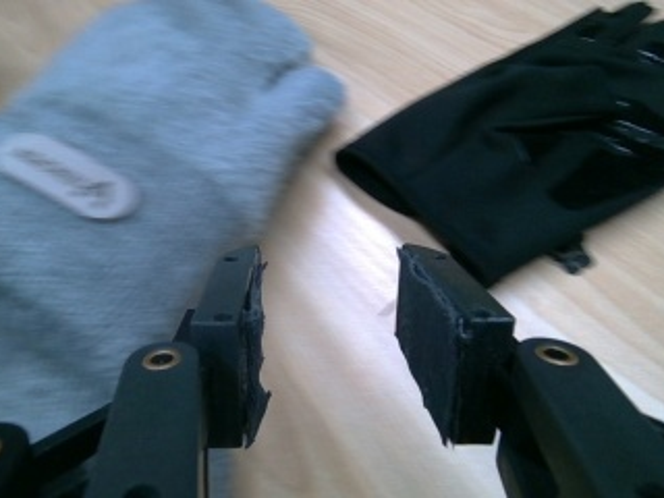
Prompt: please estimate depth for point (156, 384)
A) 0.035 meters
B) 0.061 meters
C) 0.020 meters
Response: B

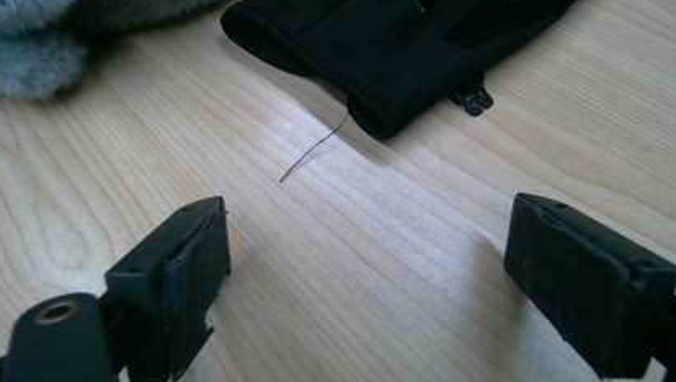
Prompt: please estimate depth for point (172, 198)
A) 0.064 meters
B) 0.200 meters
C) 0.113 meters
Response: C

